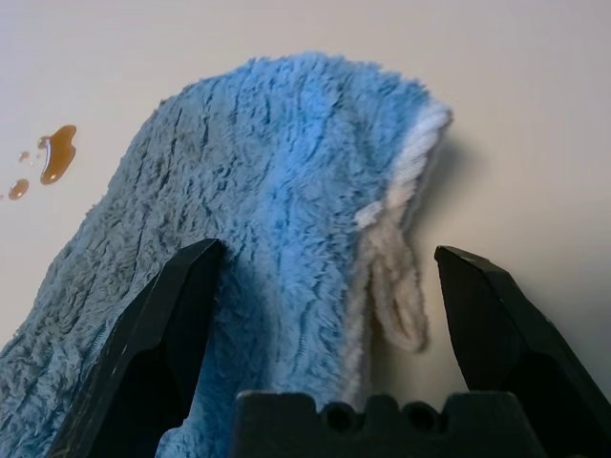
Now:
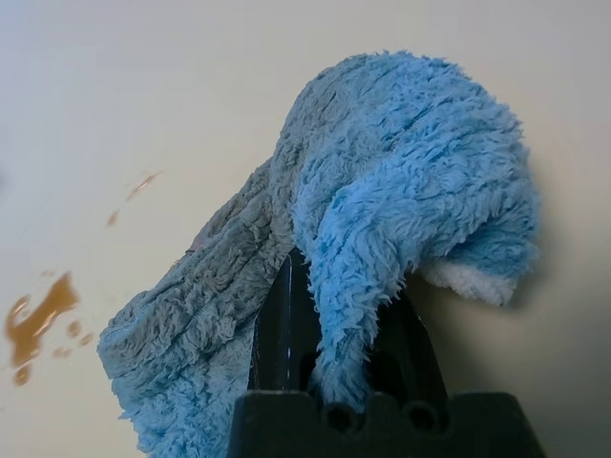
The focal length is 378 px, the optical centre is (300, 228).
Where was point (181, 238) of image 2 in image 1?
out of view
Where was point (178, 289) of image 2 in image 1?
moved
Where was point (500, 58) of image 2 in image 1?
out of view
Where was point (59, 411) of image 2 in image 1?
out of view
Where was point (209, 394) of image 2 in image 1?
out of view
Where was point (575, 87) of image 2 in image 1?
out of view
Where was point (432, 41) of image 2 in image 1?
out of view
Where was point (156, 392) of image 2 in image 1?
out of view
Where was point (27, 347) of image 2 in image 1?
out of view
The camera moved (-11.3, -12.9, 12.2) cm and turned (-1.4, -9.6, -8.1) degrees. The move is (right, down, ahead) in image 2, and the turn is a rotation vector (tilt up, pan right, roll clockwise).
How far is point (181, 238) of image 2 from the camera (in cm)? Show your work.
Same point in image 1: out of view, so can't triangulate
Estimated depth ≈ 16.7 cm
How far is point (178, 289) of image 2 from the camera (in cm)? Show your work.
Same point in image 1: it moved, so can't triangulate
Estimated depth ≈ 11.1 cm
